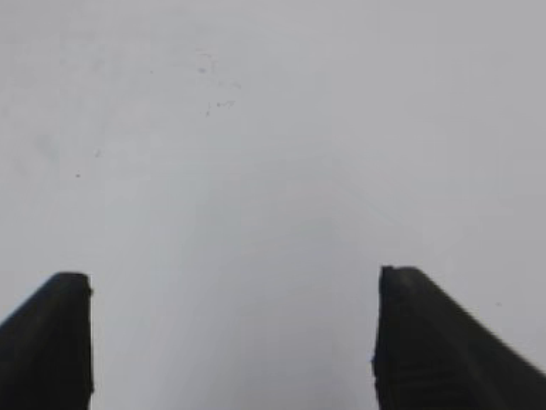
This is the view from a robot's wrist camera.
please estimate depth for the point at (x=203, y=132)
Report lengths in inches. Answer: Looks like 17.1in.
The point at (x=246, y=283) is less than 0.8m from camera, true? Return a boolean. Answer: True
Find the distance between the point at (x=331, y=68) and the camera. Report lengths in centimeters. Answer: Looks like 47.8cm.
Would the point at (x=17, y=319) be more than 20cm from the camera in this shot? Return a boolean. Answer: False
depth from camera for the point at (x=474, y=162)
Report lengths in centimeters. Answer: Around 44.5cm.
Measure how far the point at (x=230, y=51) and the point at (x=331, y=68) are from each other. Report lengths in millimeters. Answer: They're about 71mm apart.
